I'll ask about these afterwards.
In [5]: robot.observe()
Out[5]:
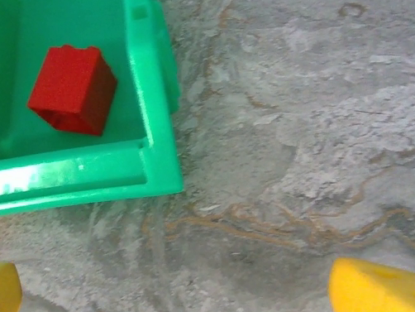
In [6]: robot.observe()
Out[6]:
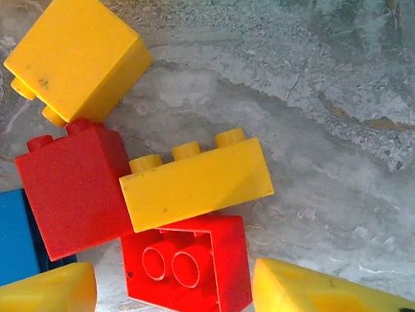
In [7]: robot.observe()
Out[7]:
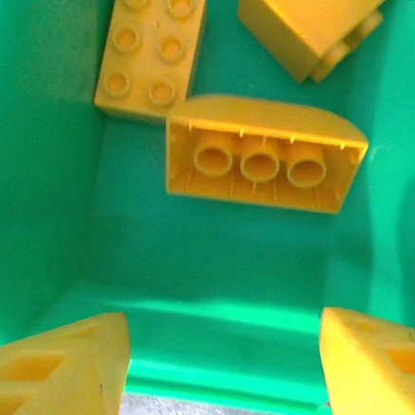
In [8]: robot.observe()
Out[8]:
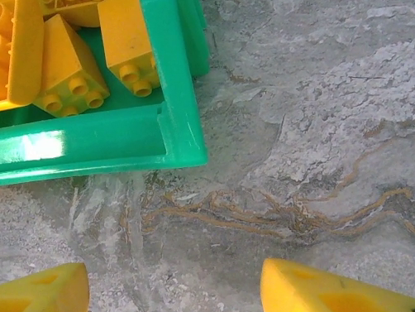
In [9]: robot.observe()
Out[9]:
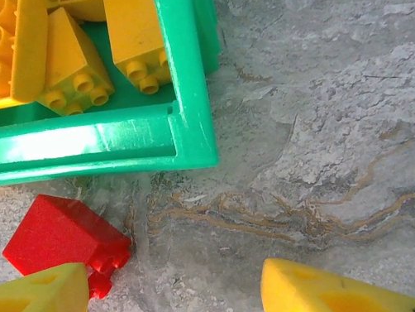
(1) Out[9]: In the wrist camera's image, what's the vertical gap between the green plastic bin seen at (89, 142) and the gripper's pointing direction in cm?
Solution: Up 2.1cm.
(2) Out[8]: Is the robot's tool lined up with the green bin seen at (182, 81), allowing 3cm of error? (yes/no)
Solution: No.
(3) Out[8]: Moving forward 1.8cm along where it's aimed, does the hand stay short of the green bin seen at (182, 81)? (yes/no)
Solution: Yes.
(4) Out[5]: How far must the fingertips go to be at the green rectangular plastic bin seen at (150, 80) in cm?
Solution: 6.9cm.
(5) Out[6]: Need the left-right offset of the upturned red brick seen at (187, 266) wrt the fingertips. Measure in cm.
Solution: Right 0.5cm.
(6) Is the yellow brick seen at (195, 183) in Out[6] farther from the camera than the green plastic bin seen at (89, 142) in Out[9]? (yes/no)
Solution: No.
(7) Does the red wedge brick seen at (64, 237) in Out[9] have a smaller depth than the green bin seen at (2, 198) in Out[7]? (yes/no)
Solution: No.
